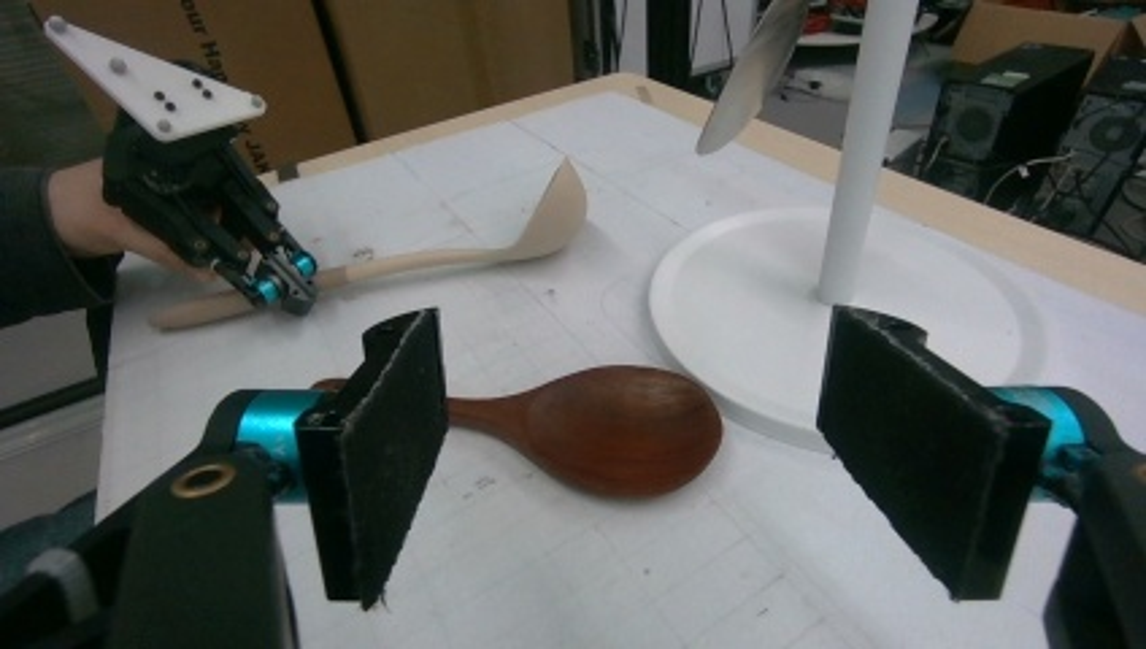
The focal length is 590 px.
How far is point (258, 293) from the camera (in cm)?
35.3
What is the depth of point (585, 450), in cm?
26.4
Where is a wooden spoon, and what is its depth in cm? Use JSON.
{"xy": [617, 425], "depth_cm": 27.6}
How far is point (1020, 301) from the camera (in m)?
0.316
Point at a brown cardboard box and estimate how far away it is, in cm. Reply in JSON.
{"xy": [444, 58], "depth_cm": 181.1}
